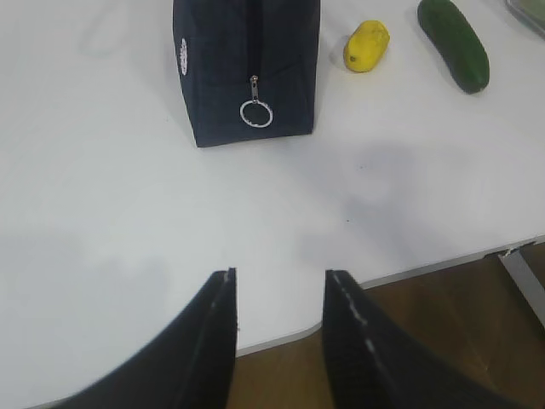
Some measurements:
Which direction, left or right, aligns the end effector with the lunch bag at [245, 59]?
Left.
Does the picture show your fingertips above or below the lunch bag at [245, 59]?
Below.
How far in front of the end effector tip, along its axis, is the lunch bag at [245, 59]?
25.3 cm.
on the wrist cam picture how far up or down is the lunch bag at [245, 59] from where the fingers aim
5.0 cm up.
